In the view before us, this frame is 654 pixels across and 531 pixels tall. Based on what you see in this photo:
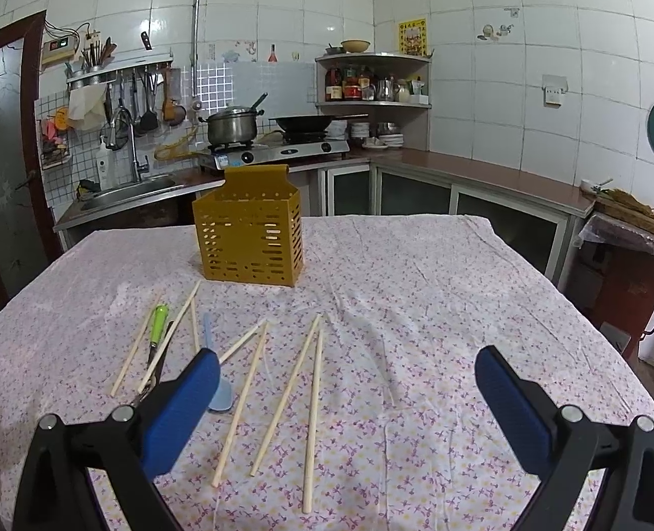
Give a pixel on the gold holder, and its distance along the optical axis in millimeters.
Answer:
[249, 240], 437 millimeters

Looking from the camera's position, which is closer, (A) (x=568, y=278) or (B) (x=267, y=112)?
(A) (x=568, y=278)

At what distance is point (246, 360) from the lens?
0.324 meters

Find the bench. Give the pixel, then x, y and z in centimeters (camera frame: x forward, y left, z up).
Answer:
(446,305), at (39.5, -16.0, -5.5)

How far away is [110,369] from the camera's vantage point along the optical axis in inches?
11.41

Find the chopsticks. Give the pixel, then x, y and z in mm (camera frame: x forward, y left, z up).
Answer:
(312, 418), at (253, 14, -137)

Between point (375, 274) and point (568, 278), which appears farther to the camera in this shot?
point (568, 278)

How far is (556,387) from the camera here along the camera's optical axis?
242mm

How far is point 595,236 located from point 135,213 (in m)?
1.765

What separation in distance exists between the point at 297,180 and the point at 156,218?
2.224 feet

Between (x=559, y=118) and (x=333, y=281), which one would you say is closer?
(x=333, y=281)

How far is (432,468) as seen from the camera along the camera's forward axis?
19.8 cm

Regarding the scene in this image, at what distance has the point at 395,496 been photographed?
0.594ft

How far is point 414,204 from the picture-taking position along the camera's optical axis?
1.484 m

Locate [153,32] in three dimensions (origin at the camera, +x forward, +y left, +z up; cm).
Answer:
(111.2, 96.4, 123.4)

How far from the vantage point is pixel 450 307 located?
1.281 feet

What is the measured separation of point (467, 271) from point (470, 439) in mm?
312

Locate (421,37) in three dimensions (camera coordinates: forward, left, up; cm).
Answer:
(157.6, -60.5, 151.8)

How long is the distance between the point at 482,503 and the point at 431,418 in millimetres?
96

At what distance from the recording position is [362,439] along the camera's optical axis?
232 mm
